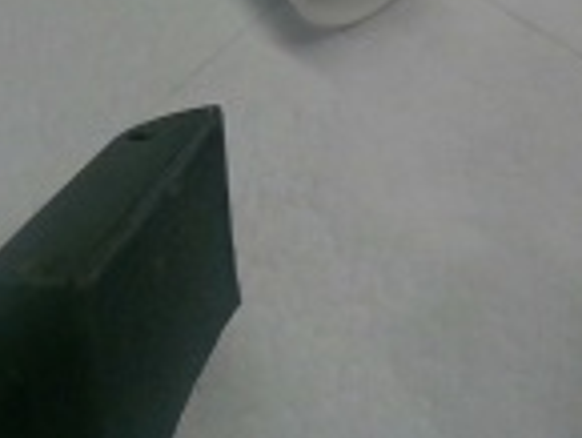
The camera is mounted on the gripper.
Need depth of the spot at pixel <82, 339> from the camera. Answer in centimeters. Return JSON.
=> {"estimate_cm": 7.0}
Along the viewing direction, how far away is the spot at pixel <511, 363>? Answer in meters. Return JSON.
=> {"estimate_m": 0.125}
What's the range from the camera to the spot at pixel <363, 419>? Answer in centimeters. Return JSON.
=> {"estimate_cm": 12.7}
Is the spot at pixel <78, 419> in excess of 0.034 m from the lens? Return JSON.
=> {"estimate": true}
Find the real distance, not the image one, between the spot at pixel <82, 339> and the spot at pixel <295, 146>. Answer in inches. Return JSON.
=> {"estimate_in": 3.3}
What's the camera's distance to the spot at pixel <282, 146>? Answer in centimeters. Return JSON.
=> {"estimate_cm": 14.9}
